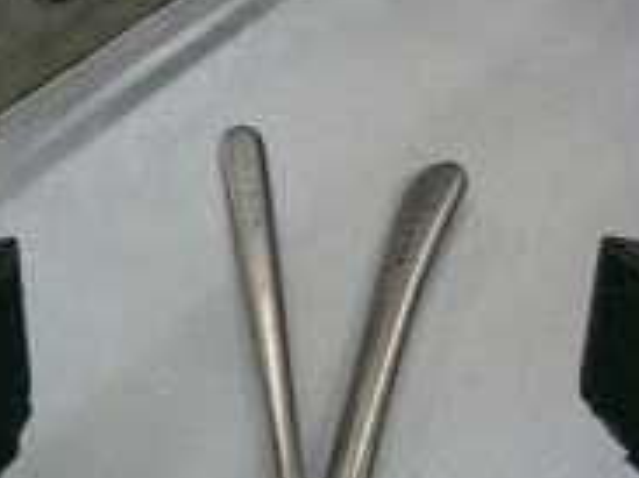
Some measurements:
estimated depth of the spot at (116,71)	23.8 cm
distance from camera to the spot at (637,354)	9.1 cm
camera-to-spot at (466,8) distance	28.3 cm
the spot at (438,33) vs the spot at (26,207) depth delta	6.6 cm
